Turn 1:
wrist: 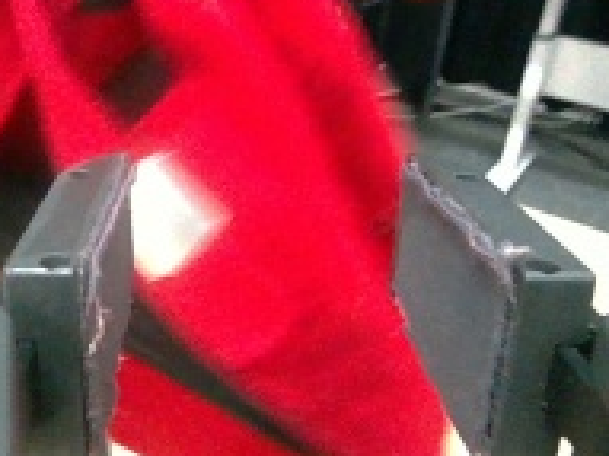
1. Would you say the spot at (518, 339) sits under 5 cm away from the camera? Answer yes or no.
no
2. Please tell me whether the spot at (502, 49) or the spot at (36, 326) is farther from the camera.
spot at (502, 49)
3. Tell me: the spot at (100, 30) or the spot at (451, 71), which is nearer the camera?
spot at (100, 30)
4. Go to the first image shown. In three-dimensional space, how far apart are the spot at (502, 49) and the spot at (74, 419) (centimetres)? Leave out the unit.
238.4
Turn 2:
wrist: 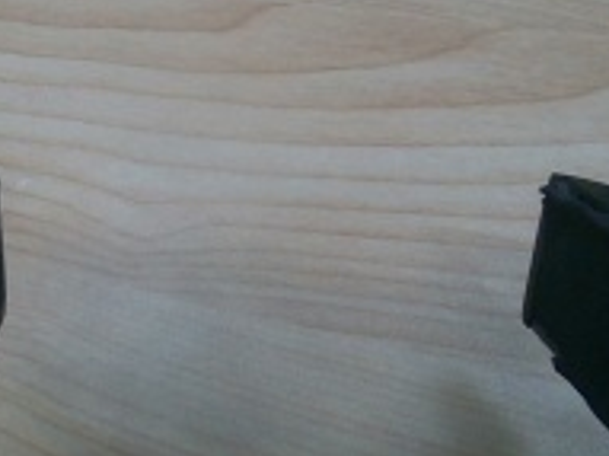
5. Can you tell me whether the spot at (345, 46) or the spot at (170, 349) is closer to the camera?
spot at (170, 349)
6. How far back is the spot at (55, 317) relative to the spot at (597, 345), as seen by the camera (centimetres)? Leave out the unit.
3.6
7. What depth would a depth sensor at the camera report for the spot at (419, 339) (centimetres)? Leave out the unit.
12.4
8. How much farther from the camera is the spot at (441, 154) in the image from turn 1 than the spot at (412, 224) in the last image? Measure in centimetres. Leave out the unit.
188.1
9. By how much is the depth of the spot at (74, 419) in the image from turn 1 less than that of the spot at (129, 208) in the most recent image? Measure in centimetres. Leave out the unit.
6.8
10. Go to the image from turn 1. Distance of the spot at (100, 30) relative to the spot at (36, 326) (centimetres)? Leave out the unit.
12.2
